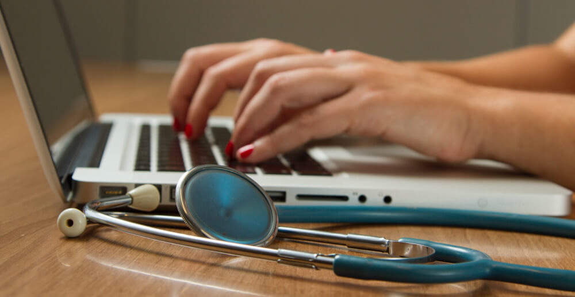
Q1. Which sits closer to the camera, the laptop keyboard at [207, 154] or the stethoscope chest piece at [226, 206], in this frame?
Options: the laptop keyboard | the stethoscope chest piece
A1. the stethoscope chest piece

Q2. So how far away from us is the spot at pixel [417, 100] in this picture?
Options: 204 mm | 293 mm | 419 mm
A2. 419 mm

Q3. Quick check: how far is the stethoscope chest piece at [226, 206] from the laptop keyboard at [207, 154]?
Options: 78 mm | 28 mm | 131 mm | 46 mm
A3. 131 mm

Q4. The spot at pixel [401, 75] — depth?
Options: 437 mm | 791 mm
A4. 437 mm

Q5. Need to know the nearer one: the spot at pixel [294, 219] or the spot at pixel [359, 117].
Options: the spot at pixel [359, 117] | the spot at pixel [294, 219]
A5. the spot at pixel [294, 219]

